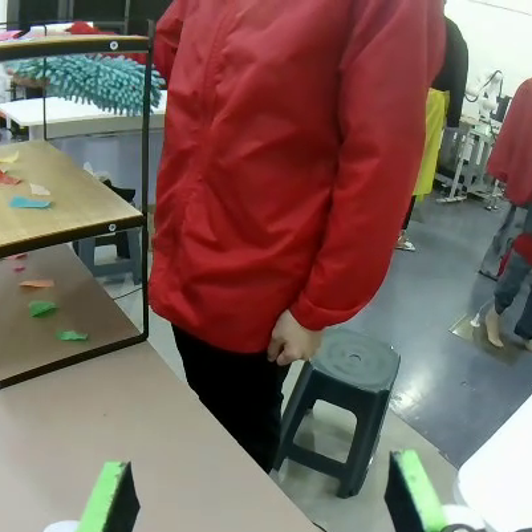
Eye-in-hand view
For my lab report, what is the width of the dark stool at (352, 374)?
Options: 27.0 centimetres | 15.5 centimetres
27.0 centimetres
